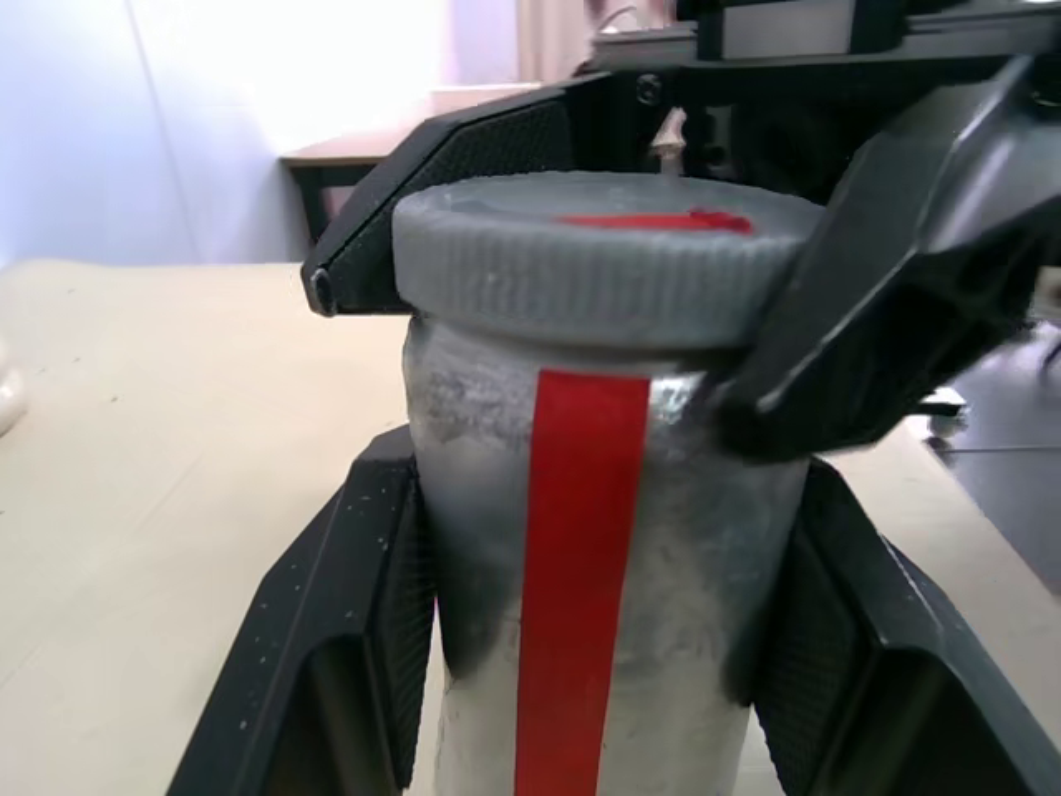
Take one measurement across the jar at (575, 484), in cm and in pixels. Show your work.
Real size ≈ 4.0 cm
Endpoints: (421, 484), (801, 484)
Size in the image = 801 - 421 = 380 px
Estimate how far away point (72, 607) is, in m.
0.26
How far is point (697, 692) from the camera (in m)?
0.07
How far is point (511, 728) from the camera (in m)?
0.07
